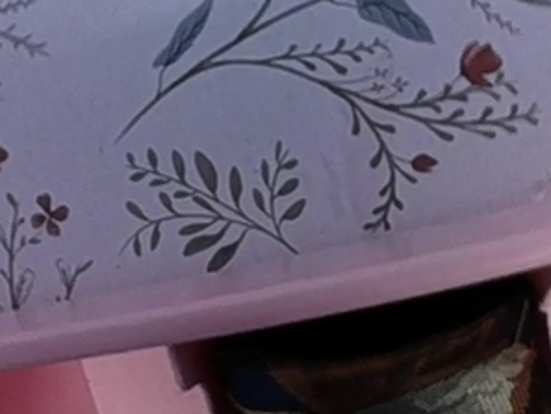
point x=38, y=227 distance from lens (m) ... 0.180
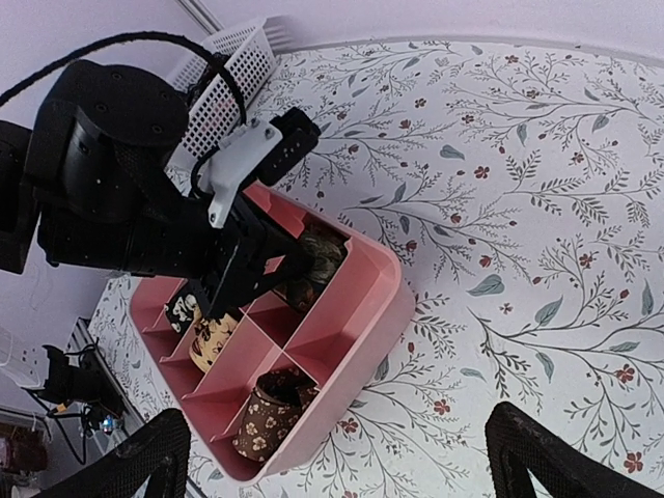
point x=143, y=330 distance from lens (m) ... 0.380
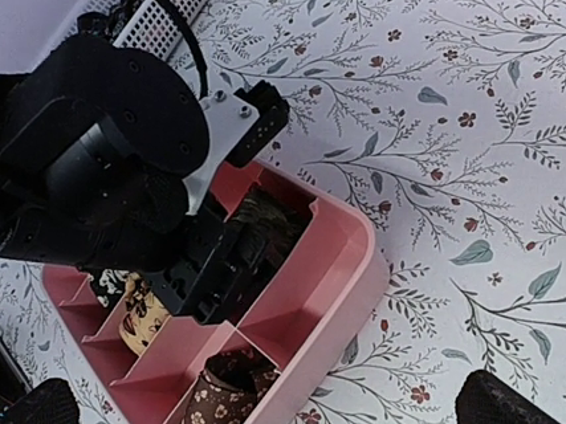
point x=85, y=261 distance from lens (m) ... 0.217
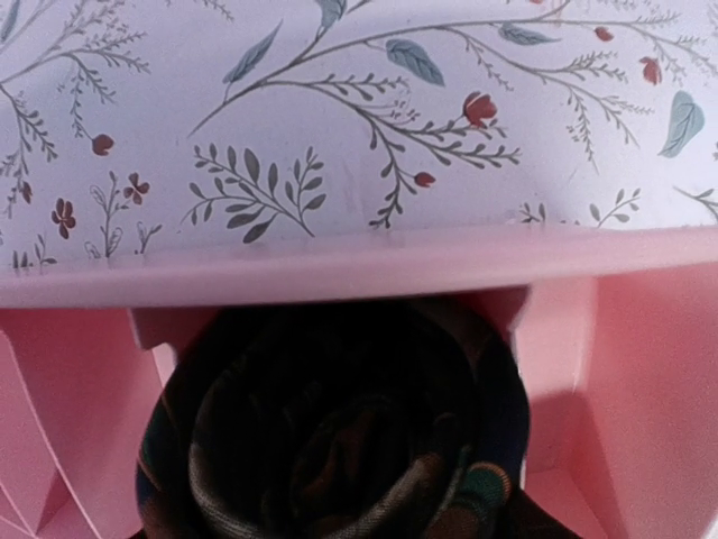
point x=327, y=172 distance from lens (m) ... 0.123
